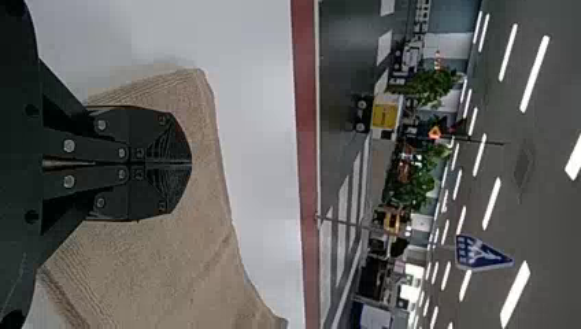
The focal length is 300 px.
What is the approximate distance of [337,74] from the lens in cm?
374.7

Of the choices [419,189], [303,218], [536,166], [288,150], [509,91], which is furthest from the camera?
[419,189]

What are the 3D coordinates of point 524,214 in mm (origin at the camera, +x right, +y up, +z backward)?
(3585, -788, -4510)

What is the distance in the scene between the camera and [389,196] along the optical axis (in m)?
10.519

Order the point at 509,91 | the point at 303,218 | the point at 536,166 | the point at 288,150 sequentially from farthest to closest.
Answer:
the point at 509,91
the point at 536,166
the point at 303,218
the point at 288,150

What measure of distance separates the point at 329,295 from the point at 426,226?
35.681ft

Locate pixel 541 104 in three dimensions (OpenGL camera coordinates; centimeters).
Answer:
(385.8, 89.7, -450.8)

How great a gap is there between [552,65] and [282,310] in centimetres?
570.4

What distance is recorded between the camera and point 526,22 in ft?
19.494

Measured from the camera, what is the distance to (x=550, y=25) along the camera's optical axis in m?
4.751

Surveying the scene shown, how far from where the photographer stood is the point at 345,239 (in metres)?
5.726

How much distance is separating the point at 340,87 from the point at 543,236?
3250 mm

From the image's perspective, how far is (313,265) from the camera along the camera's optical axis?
395.2 centimetres

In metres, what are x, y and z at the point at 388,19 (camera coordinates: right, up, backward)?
(2.227, 3.267, -6.716)

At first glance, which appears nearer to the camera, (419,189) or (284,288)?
(284,288)

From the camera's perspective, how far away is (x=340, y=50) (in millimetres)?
3672

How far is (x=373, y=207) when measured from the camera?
8640 millimetres

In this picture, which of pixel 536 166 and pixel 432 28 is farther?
pixel 432 28

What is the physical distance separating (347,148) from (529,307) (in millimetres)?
3221

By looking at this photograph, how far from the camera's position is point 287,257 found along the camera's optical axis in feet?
1.948

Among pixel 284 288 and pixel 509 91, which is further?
pixel 509 91

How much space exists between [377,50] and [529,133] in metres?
3.049

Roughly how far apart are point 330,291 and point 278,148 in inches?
208.04
